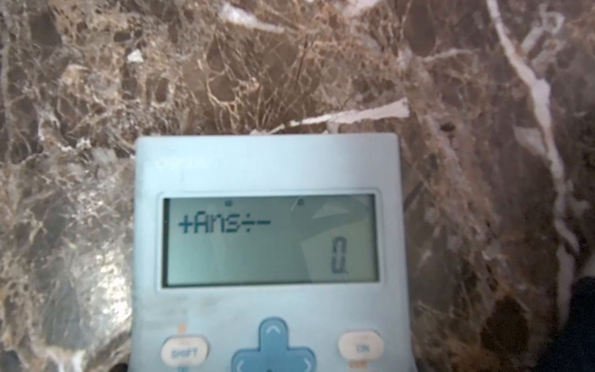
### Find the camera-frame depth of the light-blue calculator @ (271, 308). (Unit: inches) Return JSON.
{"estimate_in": 3.5}

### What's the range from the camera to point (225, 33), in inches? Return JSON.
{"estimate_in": 4.4}

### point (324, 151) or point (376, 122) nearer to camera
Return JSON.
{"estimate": "point (324, 151)"}

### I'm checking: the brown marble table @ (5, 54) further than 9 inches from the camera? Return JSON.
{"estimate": false}

